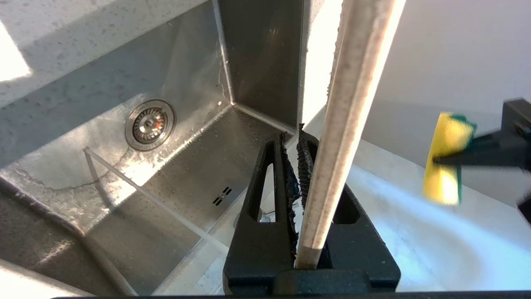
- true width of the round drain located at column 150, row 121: 11 cm
